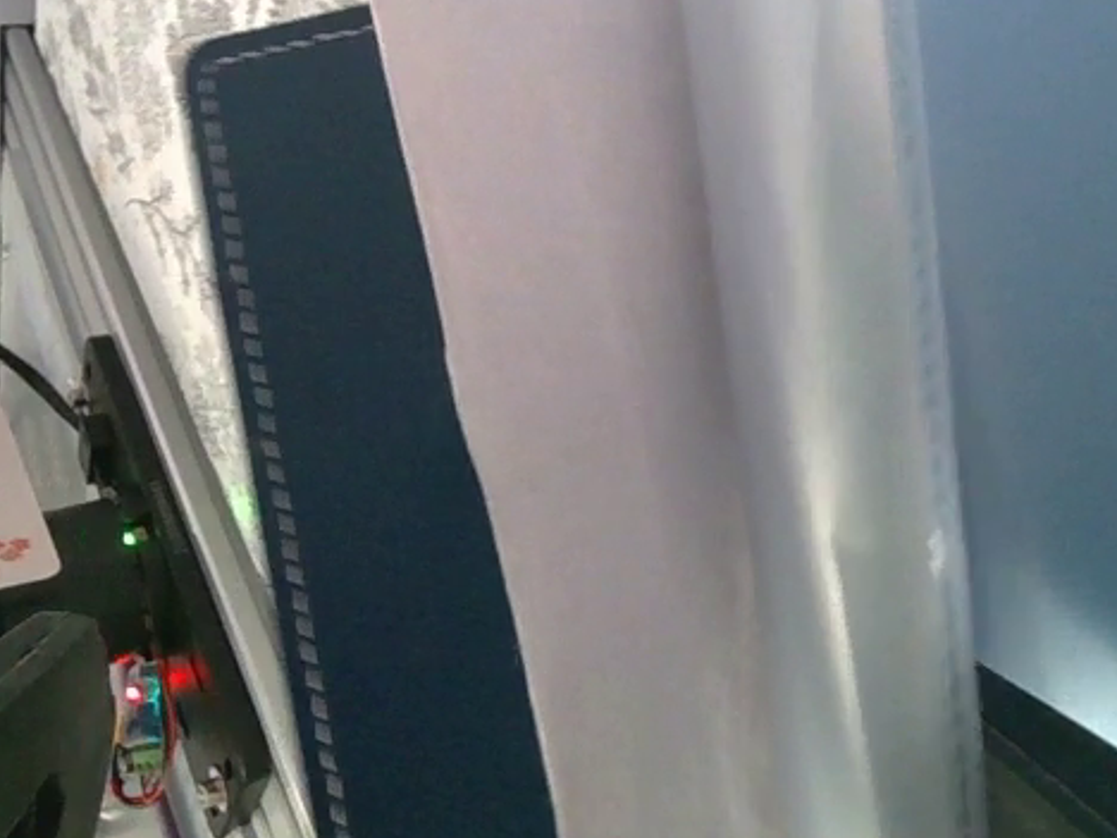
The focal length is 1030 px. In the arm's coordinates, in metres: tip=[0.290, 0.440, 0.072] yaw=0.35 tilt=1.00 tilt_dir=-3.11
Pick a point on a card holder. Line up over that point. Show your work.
Card holder: pixel (383, 552)
Spot straight below the gripper: (543, 641)
Gap right in the image ≈ -0.021 m
Gap up in the image ≈ 0.003 m
Image right, in the arm's axes = (cos(yaw), sin(yaw)) = (cos(0.35), sin(0.35)) = (0.939, 0.343)
Image up, in the arm's axes = (-sin(yaw), cos(yaw)) = (-0.343, 0.939)
Move = gap right × image right + gap up × image up = -0.021 × (0.939, 0.343) + 0.003 × (-0.343, 0.939) = (-0.021, -0.004) m
Target = tip + move = (0.290, 0.440) + (-0.021, -0.004) = (0.269, 0.436) m
Distance to move = √((-0.021)² + (-0.004)²) = 0.021 m
Lined up to begin with (within 0.02 m)? 0.021 ≥ 0.02, so no
